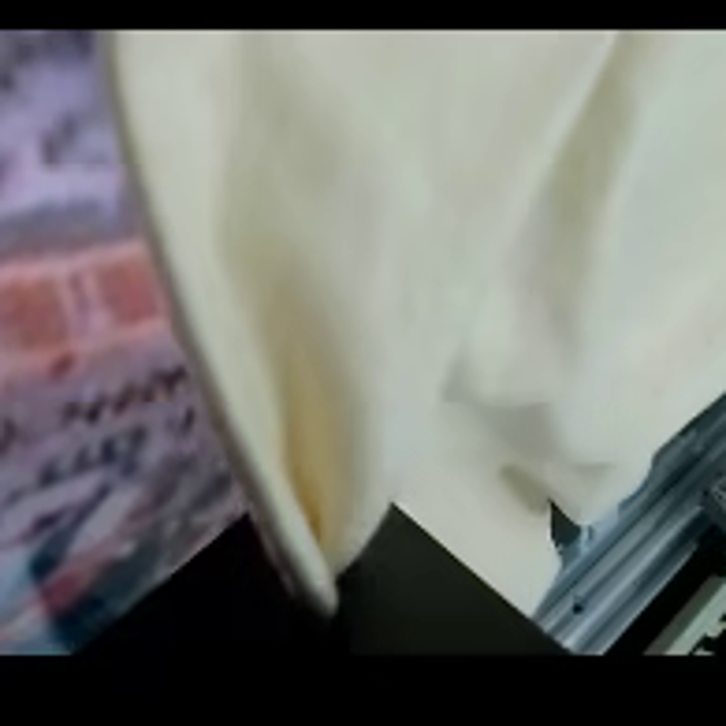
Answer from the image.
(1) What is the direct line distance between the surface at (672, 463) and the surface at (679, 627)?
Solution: Around 0.391 meters, point to point.
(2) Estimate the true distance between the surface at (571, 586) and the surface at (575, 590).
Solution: Looks like 0.005 meters.
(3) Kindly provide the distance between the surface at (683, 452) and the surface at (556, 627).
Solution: Approximately 0.130 meters.
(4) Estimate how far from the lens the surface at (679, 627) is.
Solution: Roughly 0.855 meters from the viewpoint.
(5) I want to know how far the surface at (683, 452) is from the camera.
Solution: Looks like 0.536 meters.
